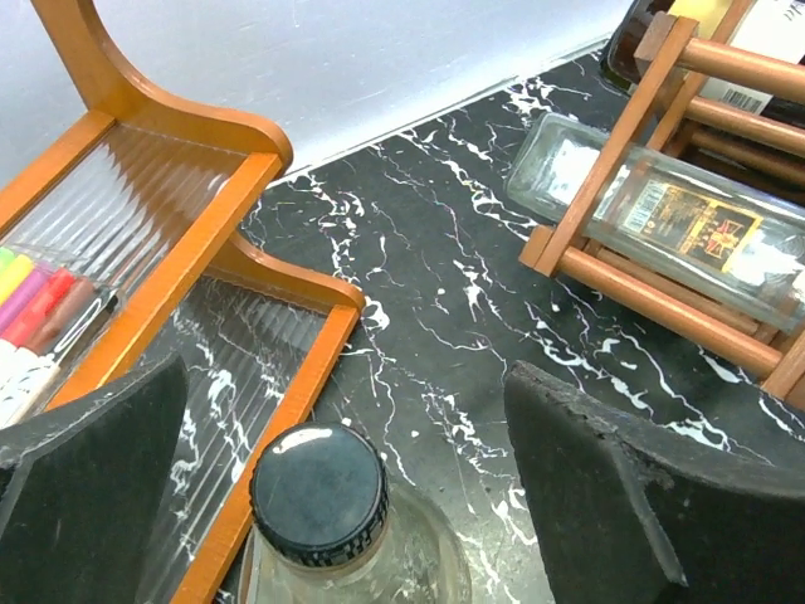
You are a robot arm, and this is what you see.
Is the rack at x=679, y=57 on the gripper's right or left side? Right
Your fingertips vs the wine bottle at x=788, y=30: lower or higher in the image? Lower
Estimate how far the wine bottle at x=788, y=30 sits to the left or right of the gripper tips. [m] Right by 0.261 m
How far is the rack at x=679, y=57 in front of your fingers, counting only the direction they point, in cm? 15.2 cm
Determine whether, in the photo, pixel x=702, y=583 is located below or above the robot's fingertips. Below
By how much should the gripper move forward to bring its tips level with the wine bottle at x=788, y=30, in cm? 24.6 cm
